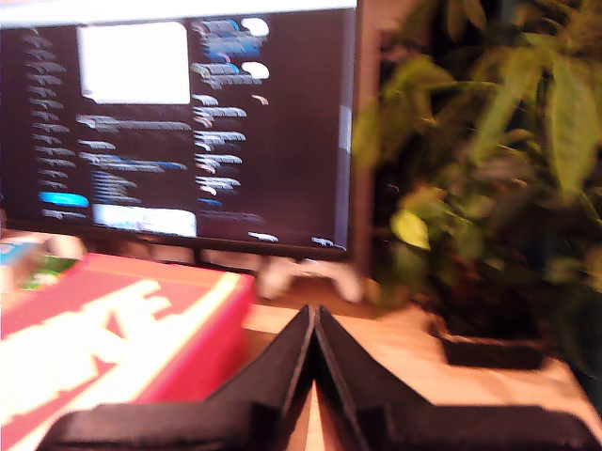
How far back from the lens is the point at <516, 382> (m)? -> Around 0.481 m.
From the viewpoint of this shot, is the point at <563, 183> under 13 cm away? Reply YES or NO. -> NO.
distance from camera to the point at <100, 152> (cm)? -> Around 58.8 cm.
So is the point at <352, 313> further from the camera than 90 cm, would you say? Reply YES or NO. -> NO.
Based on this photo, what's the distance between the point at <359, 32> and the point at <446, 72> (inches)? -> Around 4.3 in.
